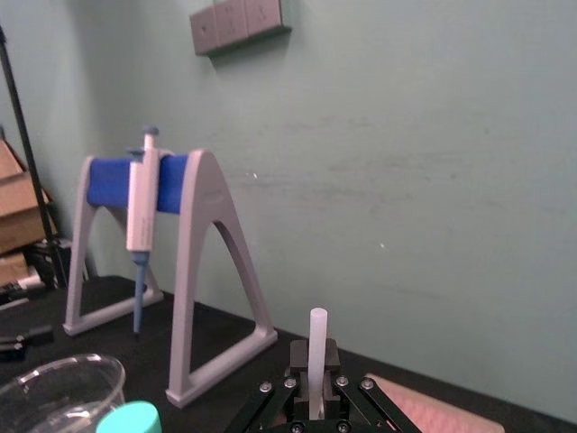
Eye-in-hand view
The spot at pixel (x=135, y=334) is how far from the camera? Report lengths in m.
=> 0.426
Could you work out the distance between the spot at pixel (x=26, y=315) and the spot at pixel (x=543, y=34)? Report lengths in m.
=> 0.944
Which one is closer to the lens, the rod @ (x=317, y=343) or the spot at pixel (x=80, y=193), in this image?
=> rod @ (x=317, y=343)
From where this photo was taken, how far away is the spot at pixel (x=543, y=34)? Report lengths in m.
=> 0.472
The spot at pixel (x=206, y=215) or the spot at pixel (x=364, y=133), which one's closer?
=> spot at pixel (x=206, y=215)
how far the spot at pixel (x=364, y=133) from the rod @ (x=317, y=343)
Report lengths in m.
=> 0.560
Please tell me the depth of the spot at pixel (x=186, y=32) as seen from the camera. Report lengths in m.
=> 0.871
